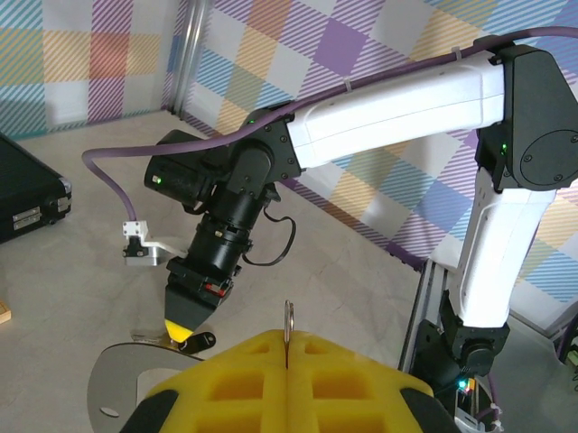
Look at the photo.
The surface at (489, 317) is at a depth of 43.3 cm.
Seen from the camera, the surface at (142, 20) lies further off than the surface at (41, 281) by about 29.7 cm.
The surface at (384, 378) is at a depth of 6.7 cm.
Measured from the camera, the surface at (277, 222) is 69.3 cm away.
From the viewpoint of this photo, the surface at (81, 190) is 55.6 cm away.
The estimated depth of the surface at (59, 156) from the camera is 59.8 cm.
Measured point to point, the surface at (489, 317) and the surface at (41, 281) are 54.3 cm apart.
